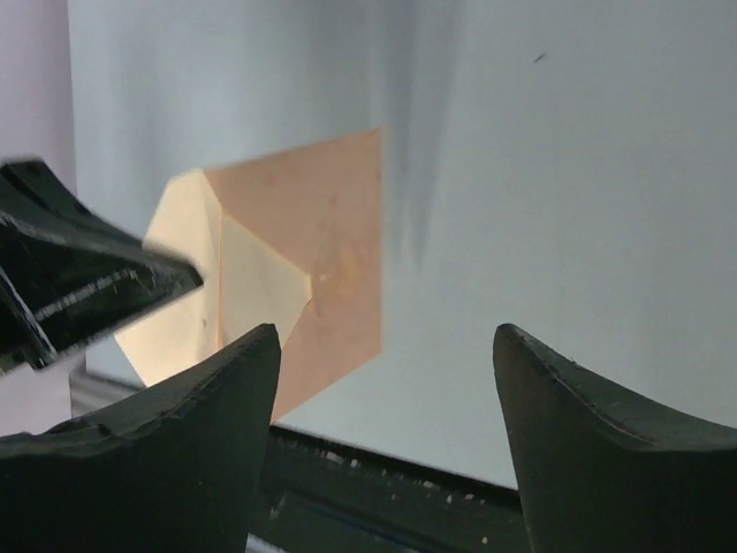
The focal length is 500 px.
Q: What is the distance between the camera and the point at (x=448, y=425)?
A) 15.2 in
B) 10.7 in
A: A
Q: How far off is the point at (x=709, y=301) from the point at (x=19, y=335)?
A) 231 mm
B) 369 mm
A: B
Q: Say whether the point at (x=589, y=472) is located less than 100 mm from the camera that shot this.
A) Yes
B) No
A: A
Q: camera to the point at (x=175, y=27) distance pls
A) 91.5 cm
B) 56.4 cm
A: B
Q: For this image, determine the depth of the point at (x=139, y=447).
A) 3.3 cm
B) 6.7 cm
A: B
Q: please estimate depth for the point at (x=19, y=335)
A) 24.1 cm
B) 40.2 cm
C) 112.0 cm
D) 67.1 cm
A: A
